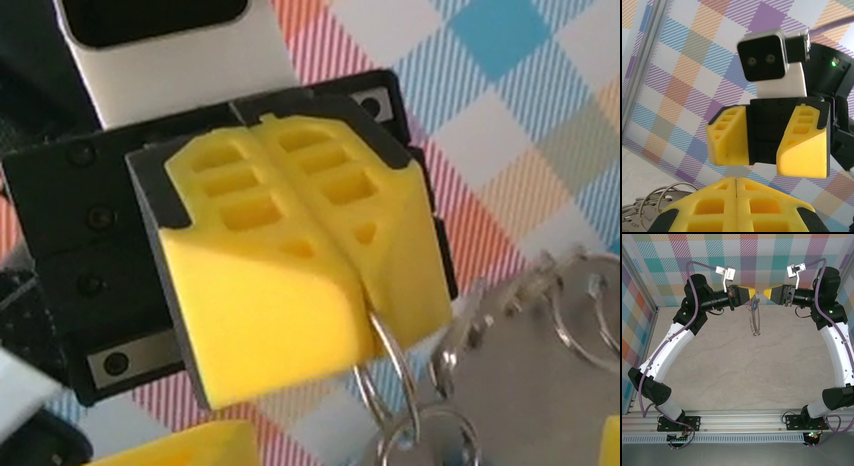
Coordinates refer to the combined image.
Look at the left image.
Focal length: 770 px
At what distance from the camera does the spot at pixel (574, 392) appear? 12.9 cm
Estimate the extra distance from the camera to the spot at pixel (462, 73) compared with the spot at pixel (263, 182). 64.5 cm
What's the camera depth reading for the spot at pixel (511, 332)? 12.7 cm
From this vantage point, how far off is the spot at pixel (480, 414)? 12.8 cm
Depth estimate for the spot at pixel (320, 199), please. 14.1 cm
Distance of the spot at pixel (219, 214) from camera < 6 cm? no
